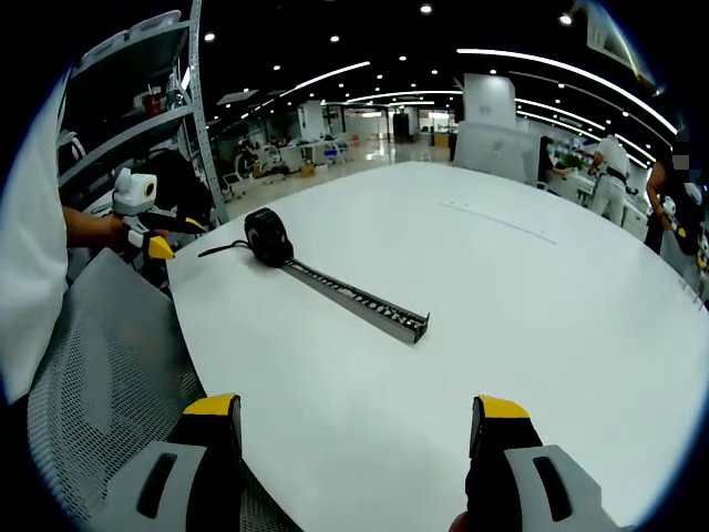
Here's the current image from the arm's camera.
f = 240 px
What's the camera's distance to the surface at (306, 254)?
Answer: Roughly 36.0 centimetres from the viewpoint.
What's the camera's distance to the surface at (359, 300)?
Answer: Roughly 25.5 centimetres from the viewpoint.
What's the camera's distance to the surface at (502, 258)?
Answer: Roughly 29.4 centimetres from the viewpoint.
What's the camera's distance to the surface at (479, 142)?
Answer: Roughly 91.1 centimetres from the viewpoint.
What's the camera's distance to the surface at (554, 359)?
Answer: Roughly 16.2 centimetres from the viewpoint.
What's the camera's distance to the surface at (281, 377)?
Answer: Roughly 18.8 centimetres from the viewpoint.
